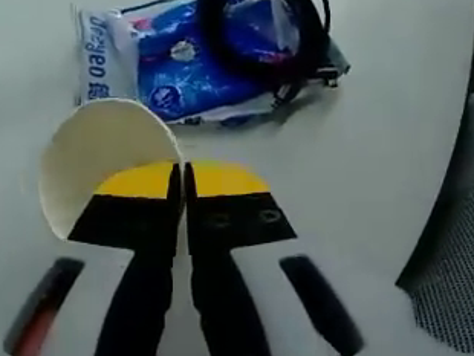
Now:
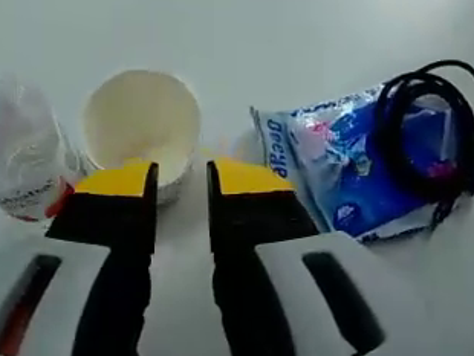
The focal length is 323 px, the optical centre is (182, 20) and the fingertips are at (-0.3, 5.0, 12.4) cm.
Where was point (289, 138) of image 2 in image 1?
[110, 30]
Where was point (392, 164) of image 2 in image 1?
[218, 51]
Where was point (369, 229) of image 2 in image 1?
[193, 113]
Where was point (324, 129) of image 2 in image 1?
[149, 21]
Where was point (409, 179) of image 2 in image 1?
[238, 65]
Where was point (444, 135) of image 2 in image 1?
[273, 21]
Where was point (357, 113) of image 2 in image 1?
[185, 7]
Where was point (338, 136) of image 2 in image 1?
[159, 26]
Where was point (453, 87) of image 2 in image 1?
out of view
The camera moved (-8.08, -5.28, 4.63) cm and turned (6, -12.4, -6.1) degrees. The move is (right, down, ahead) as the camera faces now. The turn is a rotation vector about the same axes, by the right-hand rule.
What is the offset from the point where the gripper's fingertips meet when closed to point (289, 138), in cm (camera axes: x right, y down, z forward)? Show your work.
Match in image 1: (110, 30)
Lens distortion: too large to triangulate
Depth: about 21.2 cm
Right of the camera: about 7.7 cm
Down from the camera: about 8.5 cm
From the fingertips = (right, down, depth) - fingertips = (7.7, 8.5, 21.2) - (-0.3, 5.0, 12.4) = (8.0, 3.5, 8.8) cm
Between the fingers? no
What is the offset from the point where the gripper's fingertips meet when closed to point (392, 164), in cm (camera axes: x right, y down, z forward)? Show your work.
Match in image 1: (218, 51)
Lens distortion: too large to triangulate
Depth: about 18.2 cm
Right of the camera: about 15.3 cm
Down from the camera: about 10.6 cm
From the fingertips = (right, down, depth) - fingertips = (15.3, 10.6, 18.2) - (-0.3, 5.0, 12.4) = (15.6, 5.6, 5.8) cm
Between the fingers? no
